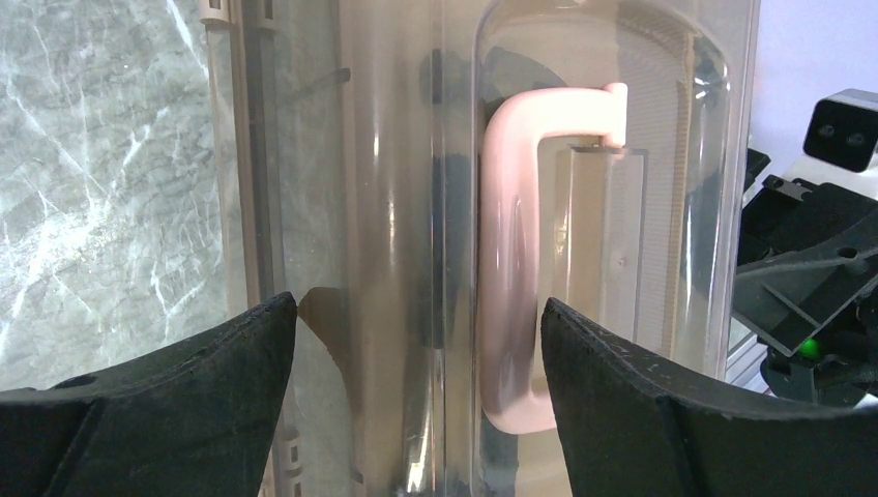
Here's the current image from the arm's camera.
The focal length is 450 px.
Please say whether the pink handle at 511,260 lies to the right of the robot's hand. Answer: yes
